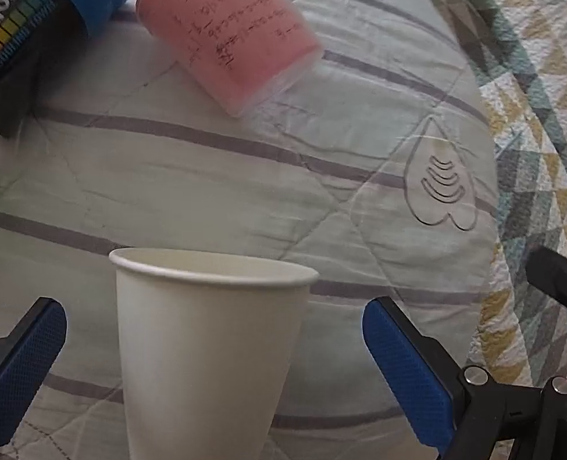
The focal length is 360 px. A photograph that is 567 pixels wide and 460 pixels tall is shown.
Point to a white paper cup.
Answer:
(209,367)

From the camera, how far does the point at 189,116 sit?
16.4 centimetres

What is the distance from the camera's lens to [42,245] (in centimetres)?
13.7

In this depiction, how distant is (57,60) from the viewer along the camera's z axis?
126 millimetres

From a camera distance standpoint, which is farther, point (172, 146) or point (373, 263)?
point (373, 263)

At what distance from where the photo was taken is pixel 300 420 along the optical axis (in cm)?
16.5

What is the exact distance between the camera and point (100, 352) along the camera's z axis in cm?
14.1

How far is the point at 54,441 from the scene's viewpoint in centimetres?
12.7

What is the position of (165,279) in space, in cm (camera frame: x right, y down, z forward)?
(-3.0, 1.3, 8.7)

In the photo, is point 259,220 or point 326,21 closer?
point 259,220

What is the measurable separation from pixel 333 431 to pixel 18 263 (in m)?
0.18

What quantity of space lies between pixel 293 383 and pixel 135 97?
0.16m

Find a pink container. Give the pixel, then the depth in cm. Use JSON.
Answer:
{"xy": [232, 24], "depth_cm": 12.1}

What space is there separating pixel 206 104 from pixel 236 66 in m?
0.04

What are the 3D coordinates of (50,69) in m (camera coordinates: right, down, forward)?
(-0.104, -0.073, 0.126)

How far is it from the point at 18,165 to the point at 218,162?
10.1 cm

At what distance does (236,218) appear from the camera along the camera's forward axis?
16.5 cm

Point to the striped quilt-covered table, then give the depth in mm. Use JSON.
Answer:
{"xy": [220, 164], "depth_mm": 166}

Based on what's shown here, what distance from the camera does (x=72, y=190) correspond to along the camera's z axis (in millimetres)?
144
